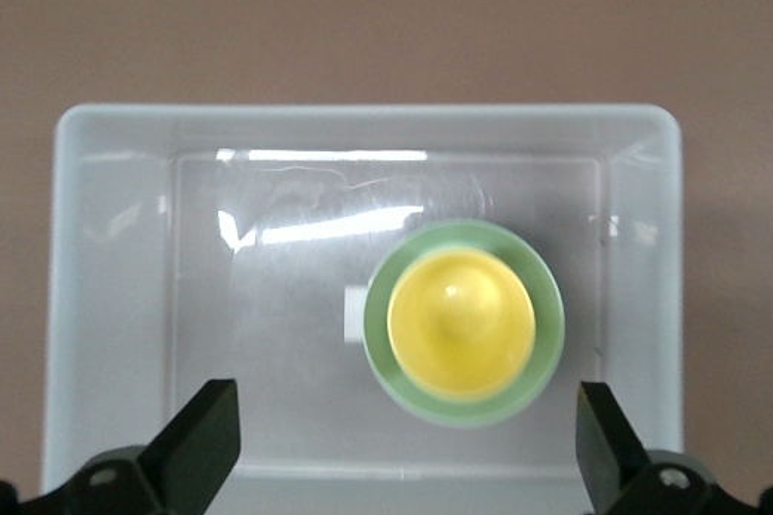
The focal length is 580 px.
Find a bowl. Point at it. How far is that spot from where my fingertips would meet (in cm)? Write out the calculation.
Where the fingertips would meet: pixel (407, 416), depth ≈ 16.4 cm
Bowl: pixel (548, 334), depth ≈ 33.4 cm
Ahead = object depth − fingertip depth = 33.4 − 16.4 = 17.0 cm
Right of the fingertips ≈ 7.1 cm
Down from the fingertips ≈ 1.6 cm
Distance = √(ahead² + right² + down²) = √(17.0² + 7.1² + 1.6²) = 18.5 cm
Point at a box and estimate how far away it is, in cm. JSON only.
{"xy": [114, 120], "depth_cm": 30.9}
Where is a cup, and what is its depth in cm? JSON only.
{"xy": [460, 322], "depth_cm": 30.8}
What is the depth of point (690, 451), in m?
0.378
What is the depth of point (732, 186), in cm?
38.6
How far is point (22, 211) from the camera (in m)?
0.395
